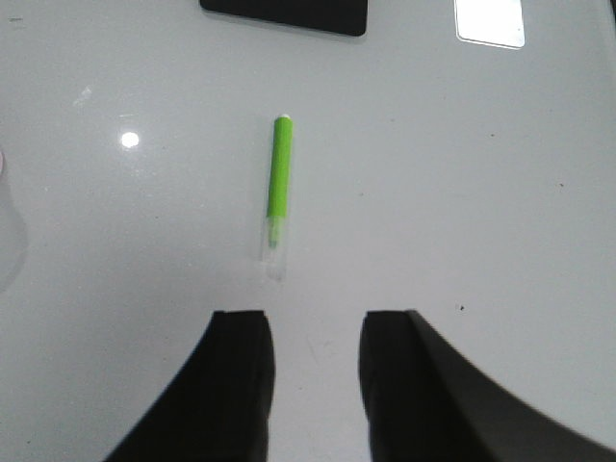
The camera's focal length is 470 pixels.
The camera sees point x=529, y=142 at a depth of 455 millimetres.
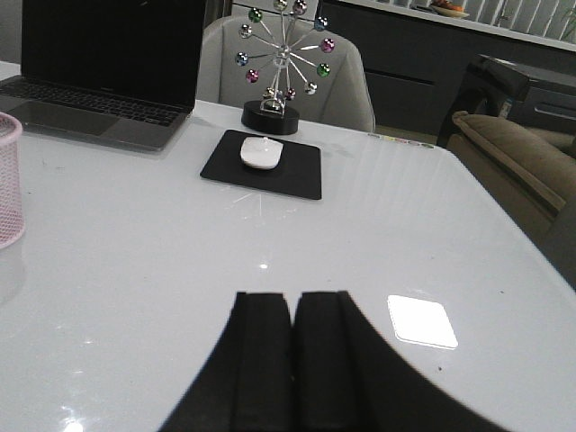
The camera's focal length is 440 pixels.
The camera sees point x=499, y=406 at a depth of 334 millimetres.
